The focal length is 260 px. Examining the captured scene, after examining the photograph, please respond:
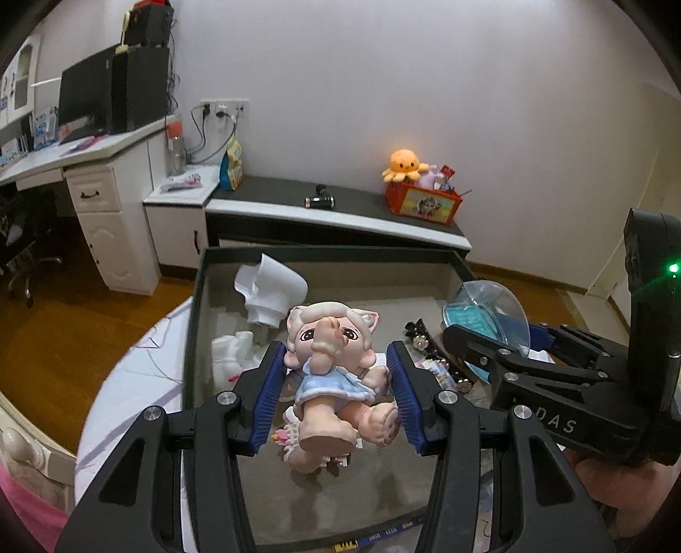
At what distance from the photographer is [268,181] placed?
3.869ft

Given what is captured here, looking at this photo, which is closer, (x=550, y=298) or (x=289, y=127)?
(x=289, y=127)

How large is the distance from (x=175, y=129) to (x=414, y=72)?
111.4 cm

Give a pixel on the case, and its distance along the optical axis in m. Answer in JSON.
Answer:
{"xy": [485, 315], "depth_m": 0.160}

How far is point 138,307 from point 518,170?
217.5cm

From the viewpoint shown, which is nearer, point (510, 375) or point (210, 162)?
point (510, 375)

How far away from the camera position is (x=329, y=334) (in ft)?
0.311

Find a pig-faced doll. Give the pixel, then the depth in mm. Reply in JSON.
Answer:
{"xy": [334, 370], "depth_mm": 94}

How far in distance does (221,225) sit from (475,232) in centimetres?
145.4

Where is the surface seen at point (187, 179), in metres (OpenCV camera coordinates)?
(-0.647, -0.442, 0.965)

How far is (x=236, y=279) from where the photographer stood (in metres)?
0.234

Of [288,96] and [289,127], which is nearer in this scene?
[288,96]

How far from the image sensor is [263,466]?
0.146m

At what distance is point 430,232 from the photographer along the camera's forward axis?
110.3cm

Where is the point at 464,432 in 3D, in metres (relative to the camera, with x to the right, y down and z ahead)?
(0.036, 0.042, 0.057)

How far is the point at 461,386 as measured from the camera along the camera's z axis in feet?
0.685

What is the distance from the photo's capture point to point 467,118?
1014 millimetres

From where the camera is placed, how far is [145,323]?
3.059ft

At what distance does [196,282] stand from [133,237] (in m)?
0.975

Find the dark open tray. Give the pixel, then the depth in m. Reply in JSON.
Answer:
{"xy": [194, 323], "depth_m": 0.170}
